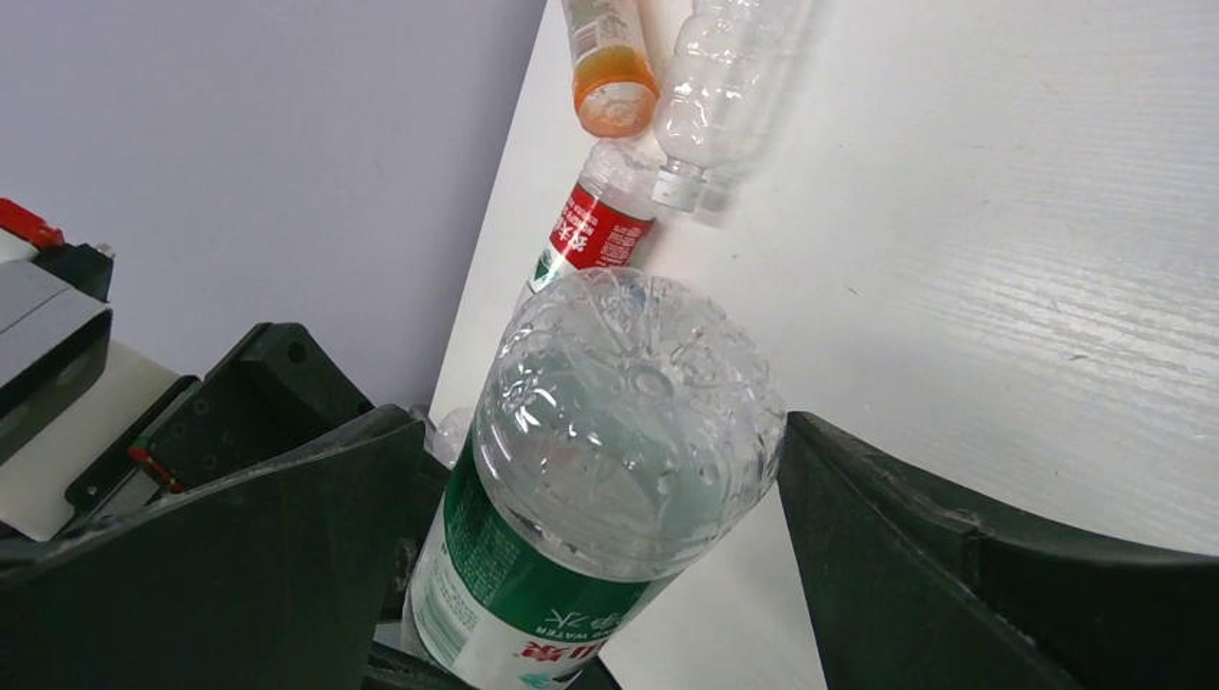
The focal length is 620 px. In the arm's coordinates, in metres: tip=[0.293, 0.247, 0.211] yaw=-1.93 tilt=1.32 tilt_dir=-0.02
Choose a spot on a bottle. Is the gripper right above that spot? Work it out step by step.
Bottle: pixel (615, 467)
Spot straight below the gripper: (594, 418)
Error right in the picture ≈ 0.022 m
Error up in the picture ≈ -0.014 m
Picture right, in the arm's axes = (cos(yaw), sin(yaw)) = (cos(-1.93), sin(-1.93)) = (-0.352, -0.936)
Picture up, in the arm's axes = (-sin(yaw), cos(yaw)) = (0.936, -0.352)
Move = error right × picture right + error up × picture up = 0.022 × (-0.352, -0.936) + (-0.014) × (0.936, -0.352) = (-0.021, -0.016) m
Target = tip + move = (0.293, 0.247) + (-0.021, -0.016) = (0.272, 0.231) m
Distance to move = √((-0.021)² + (-0.016)²) = 0.026 m
Lined up (within 0.02 m)? 0.026 ≥ 0.02, so no
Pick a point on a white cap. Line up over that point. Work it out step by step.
White cap: pixel (679, 190)
Spot straight below the gripper: (594, 418)
Error right in the picture ≈ -0.139 m (measured parallel to the ground, though from here the point appears right of the landing spot)
Error up in the picture ≈ 0.182 m
Picture right, in the arm's axes = (cos(yaw), sin(yaw)) = (cos(-1.93), sin(-1.93)) = (-0.352, -0.936)
Picture up, in the arm's axes = (-sin(yaw), cos(yaw)) = (0.936, -0.352)
Move = error right × picture right + error up × picture up = -0.139 × (-0.352, -0.936) + 0.182 × (0.936, -0.352) = (0.219, 0.066) m
Target = tip + move = (0.293, 0.247) + (0.219, 0.066) = (0.512, 0.313) m
Distance to move = √(0.219² + 0.066²) = 0.229 m
Already lined up (within 0.02 m)? 0.229 ≥ 0.02, so no
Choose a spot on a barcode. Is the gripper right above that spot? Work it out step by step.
Barcode: pixel (585, 35)
Spot straight below the gripper: (594, 418)
Error right in the picture ≈ -0.209 m
Error up in the picture ≈ 0.339 m
Picture right, in the arm's axes = (cos(yaw), sin(yaw)) = (cos(-1.93), sin(-1.93)) = (-0.352, -0.936)
Picture up, in the arm's axes = (-sin(yaw), cos(yaw)) = (0.936, -0.352)
Move = error right × picture right + error up × picture up = -0.209 × (-0.352, -0.936) + 0.339 × (0.936, -0.352) = (0.391, 0.076) m
Target = tip + move = (0.293, 0.247) + (0.391, 0.076) = (0.684, 0.323) m
Distance to move = √(0.391² + 0.076²) = 0.398 m
Lined up (within 0.02 m)? 0.398 ≥ 0.02, so no
